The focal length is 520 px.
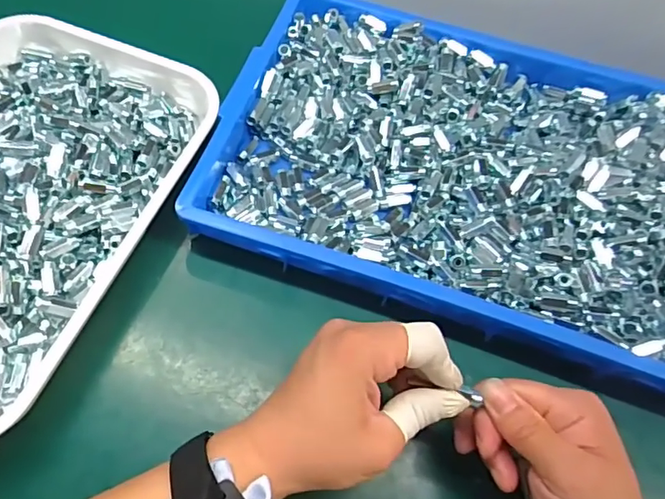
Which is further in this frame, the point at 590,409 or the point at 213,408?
the point at 213,408

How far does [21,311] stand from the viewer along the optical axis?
34.3 cm

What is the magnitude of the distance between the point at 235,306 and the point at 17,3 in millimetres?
468

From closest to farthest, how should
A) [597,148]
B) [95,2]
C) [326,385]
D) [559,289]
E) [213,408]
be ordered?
1. [326,385]
2. [213,408]
3. [559,289]
4. [597,148]
5. [95,2]

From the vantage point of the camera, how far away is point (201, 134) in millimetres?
418

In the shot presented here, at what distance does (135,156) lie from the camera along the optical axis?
1.337ft

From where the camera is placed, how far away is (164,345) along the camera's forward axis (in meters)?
0.369

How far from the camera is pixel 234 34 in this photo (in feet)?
2.194

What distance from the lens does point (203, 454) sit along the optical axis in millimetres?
278

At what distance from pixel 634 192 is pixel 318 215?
0.833 feet

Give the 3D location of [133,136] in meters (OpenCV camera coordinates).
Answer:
(-0.164, -0.093, 0.410)

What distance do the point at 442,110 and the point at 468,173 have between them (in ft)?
0.210

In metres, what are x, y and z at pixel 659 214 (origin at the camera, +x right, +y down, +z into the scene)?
(0.249, -0.026, 0.435)

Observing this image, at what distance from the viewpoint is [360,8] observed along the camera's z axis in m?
0.517

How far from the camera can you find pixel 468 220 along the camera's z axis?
0.434 metres

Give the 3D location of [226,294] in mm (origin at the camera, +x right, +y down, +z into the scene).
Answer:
(-83, 34, 391)

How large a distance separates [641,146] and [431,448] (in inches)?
12.87

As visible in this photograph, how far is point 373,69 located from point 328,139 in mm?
84

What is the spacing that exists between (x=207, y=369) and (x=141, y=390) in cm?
4.9

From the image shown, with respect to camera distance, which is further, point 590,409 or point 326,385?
point 590,409

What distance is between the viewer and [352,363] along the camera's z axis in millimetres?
278

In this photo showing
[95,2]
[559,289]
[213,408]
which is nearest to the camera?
[213,408]

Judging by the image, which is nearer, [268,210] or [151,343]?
[151,343]
